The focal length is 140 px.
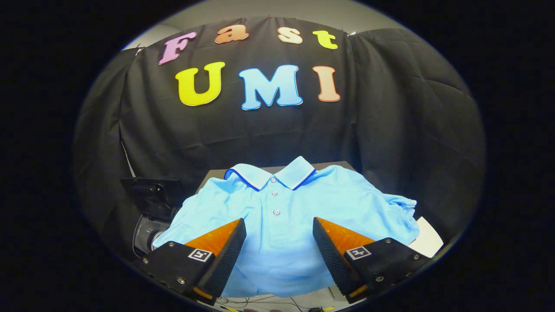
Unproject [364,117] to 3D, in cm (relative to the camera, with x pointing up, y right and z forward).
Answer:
(34.5, 57.1, 79.8)

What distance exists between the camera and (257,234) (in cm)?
16.5

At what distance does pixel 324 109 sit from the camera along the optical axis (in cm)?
81.8

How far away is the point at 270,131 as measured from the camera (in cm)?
81.5

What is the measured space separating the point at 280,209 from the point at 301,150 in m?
0.71

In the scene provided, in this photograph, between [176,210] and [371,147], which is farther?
[371,147]

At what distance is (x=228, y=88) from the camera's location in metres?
0.67

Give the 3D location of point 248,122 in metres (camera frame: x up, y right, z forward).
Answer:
(0.260, -0.181, 0.772)

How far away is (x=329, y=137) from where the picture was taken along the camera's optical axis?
89.2 centimetres

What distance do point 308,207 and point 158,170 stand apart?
3.233 feet

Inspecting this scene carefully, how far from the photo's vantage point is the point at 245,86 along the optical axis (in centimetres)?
68.7

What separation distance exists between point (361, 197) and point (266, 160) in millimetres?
708

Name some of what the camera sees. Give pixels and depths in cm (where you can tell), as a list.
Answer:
- white sheet (427,238)
- table (323,164)
- light blue polo shirt (282,216): 20.0 cm
- small dark washing machine (149,203)

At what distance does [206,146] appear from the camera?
77.1cm

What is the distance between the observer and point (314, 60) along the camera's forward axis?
67.5cm

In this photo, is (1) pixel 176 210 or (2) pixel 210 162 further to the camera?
(2) pixel 210 162

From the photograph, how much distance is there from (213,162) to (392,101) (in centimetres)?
119.3

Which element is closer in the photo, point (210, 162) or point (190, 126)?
point (190, 126)
